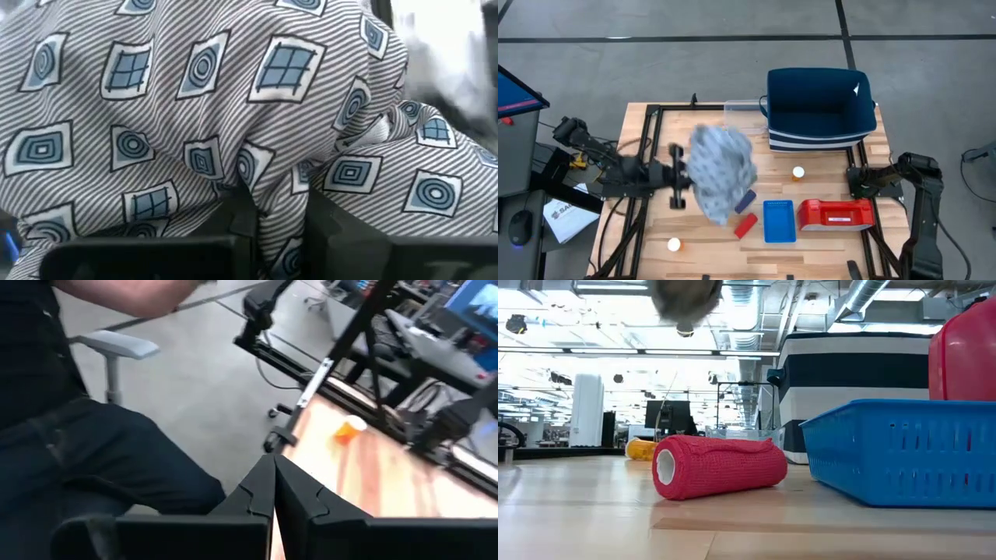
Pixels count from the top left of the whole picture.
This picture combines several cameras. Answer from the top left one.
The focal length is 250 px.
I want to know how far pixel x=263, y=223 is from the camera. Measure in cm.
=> 7.8 cm
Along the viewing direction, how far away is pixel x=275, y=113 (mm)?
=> 84 mm
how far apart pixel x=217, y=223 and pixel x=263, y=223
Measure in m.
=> 0.019 m
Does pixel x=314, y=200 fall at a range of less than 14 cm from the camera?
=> Yes
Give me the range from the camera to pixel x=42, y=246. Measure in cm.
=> 10.2 cm
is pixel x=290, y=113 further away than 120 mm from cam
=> No
